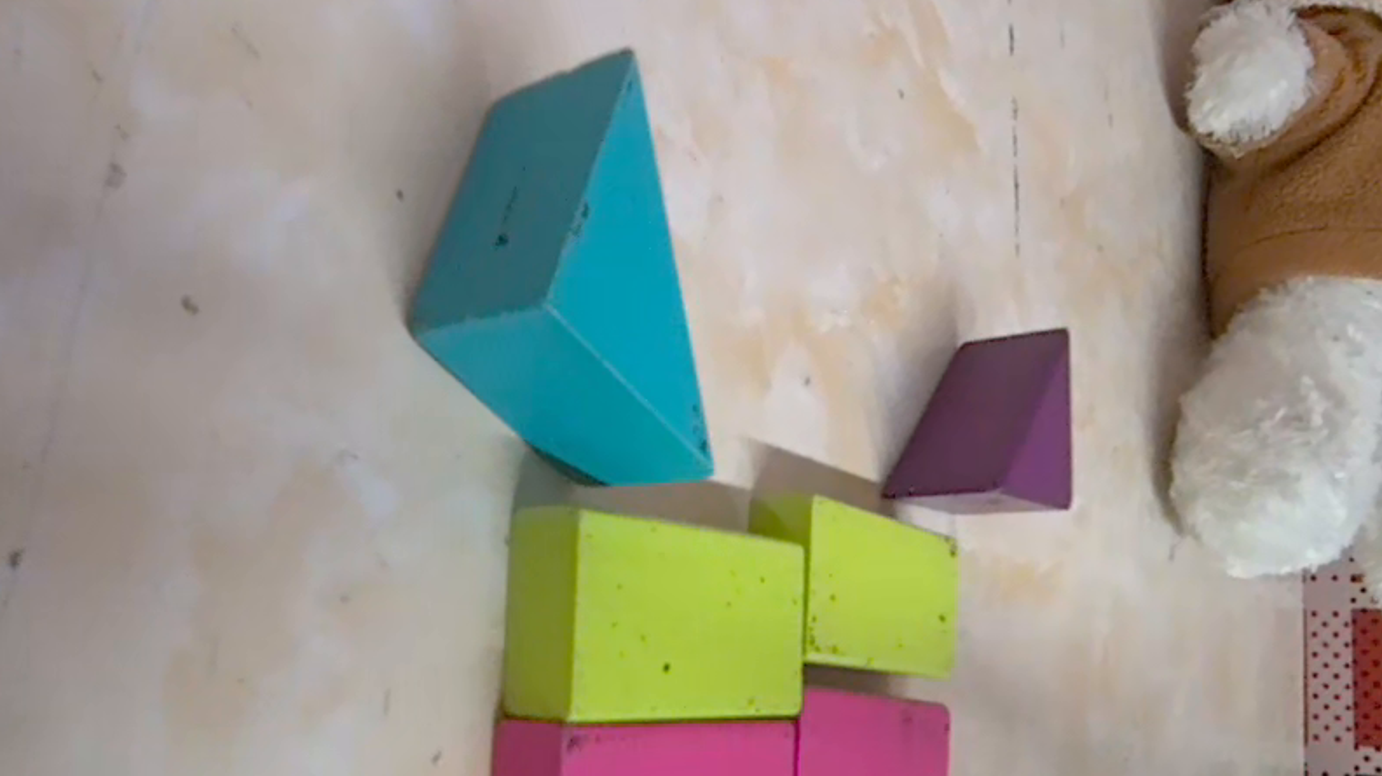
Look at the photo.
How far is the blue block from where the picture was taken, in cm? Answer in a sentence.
Seen from the camera, the blue block lies at a depth of 14.9 cm.
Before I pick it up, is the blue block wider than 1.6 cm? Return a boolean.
True
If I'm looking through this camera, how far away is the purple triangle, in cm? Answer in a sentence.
Seen from the camera, the purple triangle lies at a depth of 26.2 cm.
